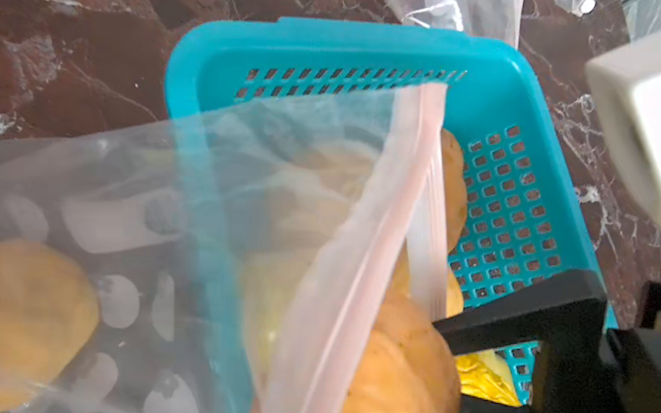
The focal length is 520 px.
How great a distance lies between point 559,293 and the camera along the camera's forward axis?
0.17 meters

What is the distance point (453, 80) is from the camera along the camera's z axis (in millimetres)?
344

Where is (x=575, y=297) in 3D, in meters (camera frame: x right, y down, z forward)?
(0.072, 0.025, 0.161)

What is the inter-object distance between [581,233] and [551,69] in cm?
30.7

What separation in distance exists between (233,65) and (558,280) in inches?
6.07

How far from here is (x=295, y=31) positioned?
0.24 meters

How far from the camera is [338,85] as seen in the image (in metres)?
0.29

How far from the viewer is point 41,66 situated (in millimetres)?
271

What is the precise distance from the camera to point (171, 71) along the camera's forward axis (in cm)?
20.1

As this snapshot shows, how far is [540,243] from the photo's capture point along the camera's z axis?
1.176ft

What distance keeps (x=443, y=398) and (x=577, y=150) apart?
518 mm

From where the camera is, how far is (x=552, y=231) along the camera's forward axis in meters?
0.35

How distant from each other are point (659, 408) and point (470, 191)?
26.4cm

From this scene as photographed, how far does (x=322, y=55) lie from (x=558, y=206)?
19.0 centimetres

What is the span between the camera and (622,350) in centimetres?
15.0

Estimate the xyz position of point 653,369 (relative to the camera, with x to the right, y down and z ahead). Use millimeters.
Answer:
(76, 36, 131)

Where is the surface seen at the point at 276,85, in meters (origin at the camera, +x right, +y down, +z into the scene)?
(-0.029, -0.059, 0.263)
